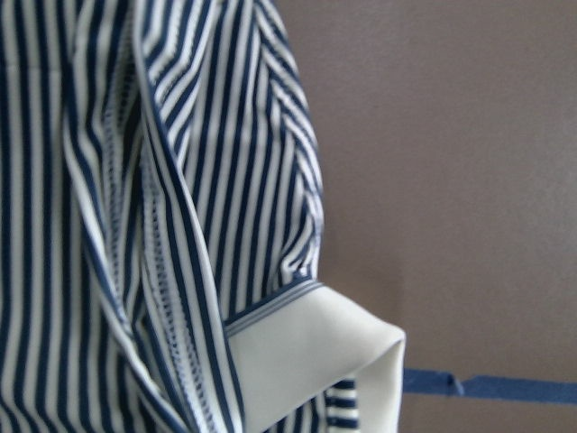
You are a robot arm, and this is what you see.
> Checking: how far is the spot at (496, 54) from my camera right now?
about 7.3 inches
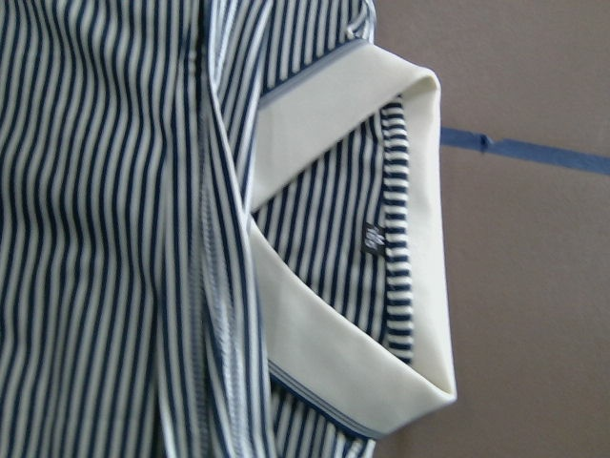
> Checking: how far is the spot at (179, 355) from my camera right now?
about 7.5 inches
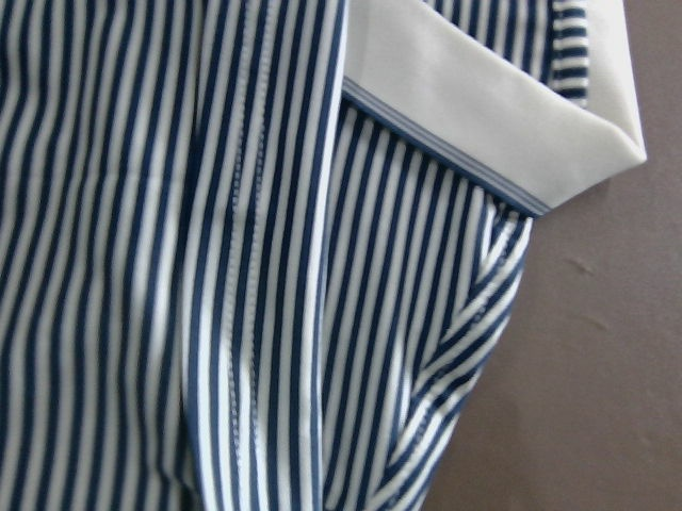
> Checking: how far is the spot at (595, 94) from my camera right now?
about 6.3 inches
